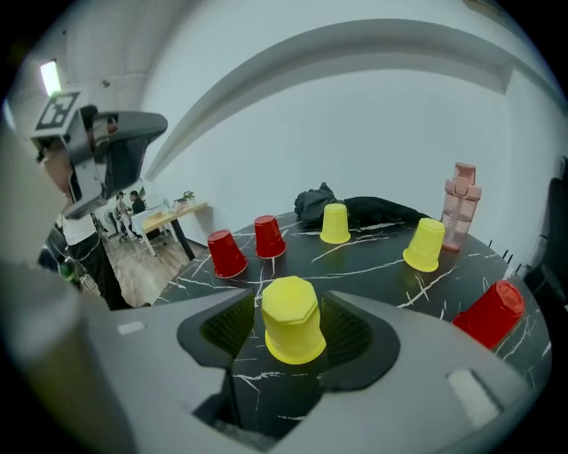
Q: What depth does the camera see the surface at (243,155) at? Round it.
A: I'd say 32 in.
Q: Camera-to-surface at (209,149) range? Round it.
A: About 37 in.
Q: 20 in: is the surface at (304,179) farther than that from the camera? Answer yes or no.
A: yes
Q: Is it the surface at (255,173) or the surface at (232,213) that's farther from the camera?
A: The farther one is the surface at (232,213).
Q: I'd like the distance from the camera to the surface at (165,185). Round it.
A: Depth: 71 in.
Q: Estimate how far from the lens the surface at (250,174) is. Round it.
A: Estimated at 33 in.
Q: how far away is the surface at (255,173) from the surface at (165,185)
Round it.
A: Close to 84 in.
